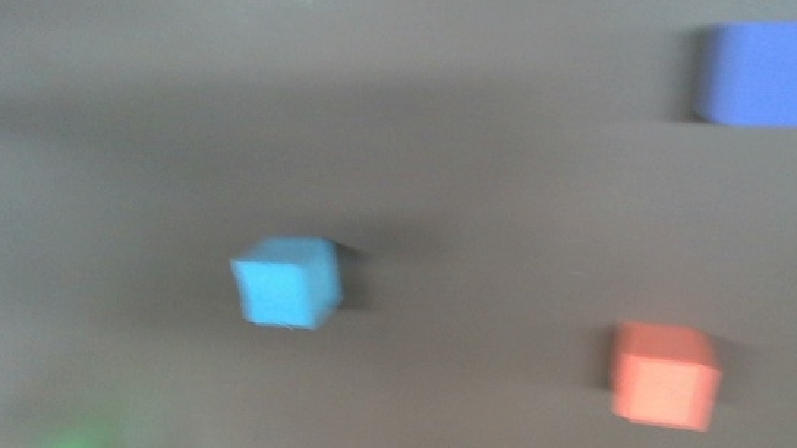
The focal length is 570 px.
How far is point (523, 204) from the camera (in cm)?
47.2
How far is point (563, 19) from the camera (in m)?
0.406
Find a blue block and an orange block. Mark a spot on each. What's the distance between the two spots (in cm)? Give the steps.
Blue block: at (774, 73), depth ≈ 34.4 cm
Orange block: at (665, 379), depth ≈ 45.1 cm
Offset in the image plane ≈ 20.5 cm
Depth offset = 45.1 - 34.4 = 10.7 cm
Total distance = √(offset in the image plane² + depth offset²) = √(20.5² + 10.7²) = 23.1 cm
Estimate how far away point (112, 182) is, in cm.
54.5
